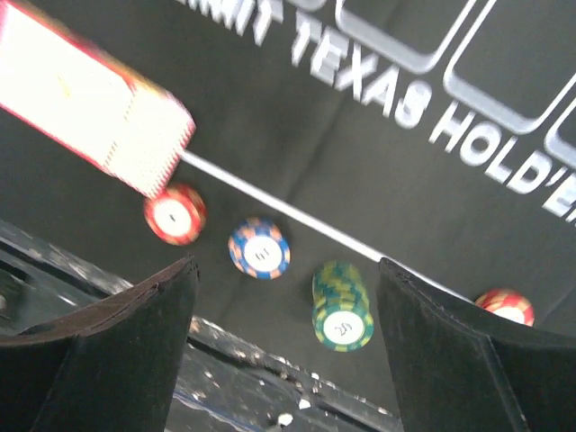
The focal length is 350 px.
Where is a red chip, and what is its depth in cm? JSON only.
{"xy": [175, 215], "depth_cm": 25.7}
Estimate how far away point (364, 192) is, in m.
0.25
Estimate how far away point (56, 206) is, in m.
0.29
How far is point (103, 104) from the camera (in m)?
0.23
